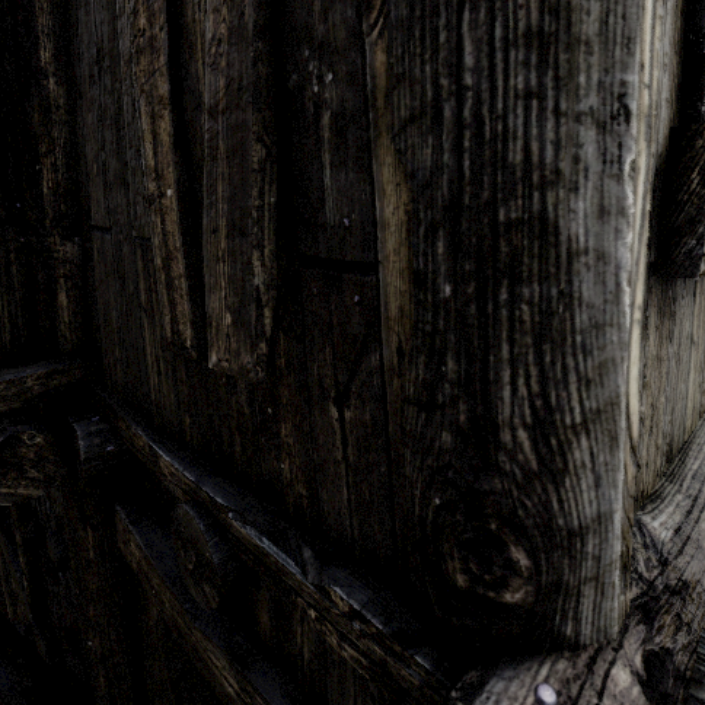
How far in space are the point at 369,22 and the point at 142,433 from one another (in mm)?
1491

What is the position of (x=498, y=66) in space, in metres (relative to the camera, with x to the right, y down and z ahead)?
(0.20, -0.40, 0.63)

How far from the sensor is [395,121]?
0.76 meters

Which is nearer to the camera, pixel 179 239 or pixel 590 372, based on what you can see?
pixel 590 372

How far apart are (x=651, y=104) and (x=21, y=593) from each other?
638 centimetres

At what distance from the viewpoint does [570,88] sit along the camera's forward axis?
60cm

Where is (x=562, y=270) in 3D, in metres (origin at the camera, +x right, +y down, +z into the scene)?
(0.30, -0.12, 0.65)

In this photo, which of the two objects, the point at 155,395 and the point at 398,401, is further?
the point at 155,395

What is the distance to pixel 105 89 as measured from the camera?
171cm

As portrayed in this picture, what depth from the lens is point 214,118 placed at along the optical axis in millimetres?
1052

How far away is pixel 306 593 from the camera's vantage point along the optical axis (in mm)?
1071

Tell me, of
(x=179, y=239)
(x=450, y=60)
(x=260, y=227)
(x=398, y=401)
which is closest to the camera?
(x=450, y=60)

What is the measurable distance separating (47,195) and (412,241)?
2020 mm

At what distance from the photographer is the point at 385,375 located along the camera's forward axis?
0.91 metres

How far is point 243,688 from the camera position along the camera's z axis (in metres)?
1.45

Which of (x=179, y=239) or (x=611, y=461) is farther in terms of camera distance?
(x=179, y=239)

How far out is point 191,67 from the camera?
4.00ft

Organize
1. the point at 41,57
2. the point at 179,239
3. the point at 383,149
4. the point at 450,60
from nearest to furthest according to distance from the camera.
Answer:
the point at 450,60
the point at 383,149
the point at 179,239
the point at 41,57

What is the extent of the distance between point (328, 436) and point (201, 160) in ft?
2.68

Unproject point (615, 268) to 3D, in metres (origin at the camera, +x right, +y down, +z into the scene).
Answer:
(0.39, -0.12, 0.68)

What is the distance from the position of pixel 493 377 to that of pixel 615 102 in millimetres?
424

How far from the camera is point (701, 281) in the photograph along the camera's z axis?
1362 mm

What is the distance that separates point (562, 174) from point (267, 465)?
39.7 inches
